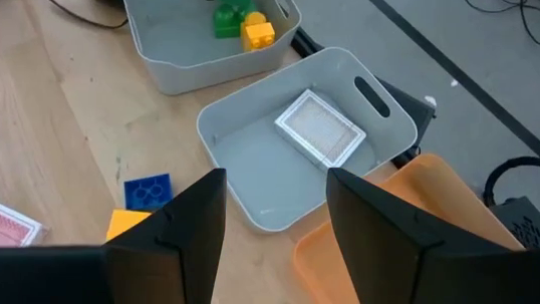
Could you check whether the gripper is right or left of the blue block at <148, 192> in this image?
right
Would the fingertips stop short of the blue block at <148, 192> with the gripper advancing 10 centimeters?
Yes.
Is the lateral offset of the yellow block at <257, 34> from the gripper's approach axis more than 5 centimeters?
No.
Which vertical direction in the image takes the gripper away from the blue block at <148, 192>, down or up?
up
